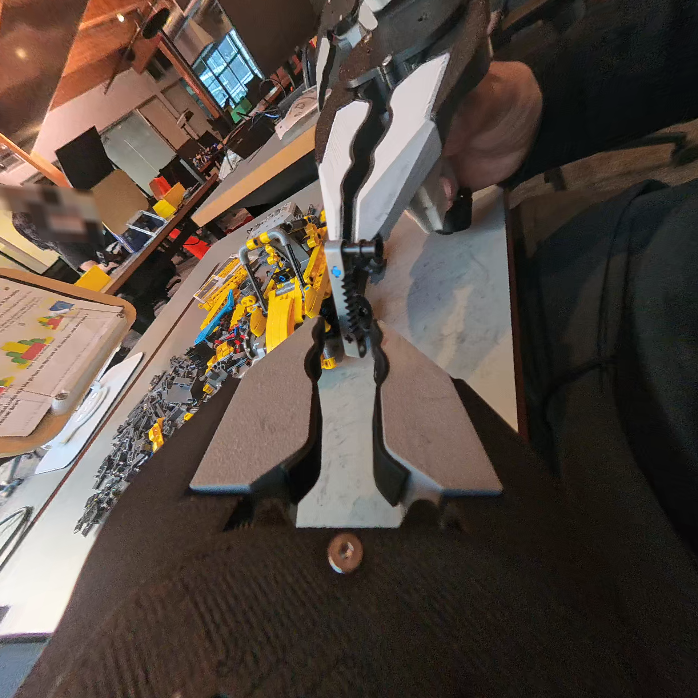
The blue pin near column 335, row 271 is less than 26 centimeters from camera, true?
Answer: yep
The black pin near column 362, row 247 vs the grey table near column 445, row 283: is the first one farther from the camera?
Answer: nope
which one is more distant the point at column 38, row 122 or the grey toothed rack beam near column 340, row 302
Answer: point at column 38, row 122
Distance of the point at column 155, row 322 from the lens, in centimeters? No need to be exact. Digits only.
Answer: 69
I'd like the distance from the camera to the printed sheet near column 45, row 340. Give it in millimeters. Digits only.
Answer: 459
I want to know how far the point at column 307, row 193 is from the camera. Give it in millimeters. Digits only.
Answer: 598
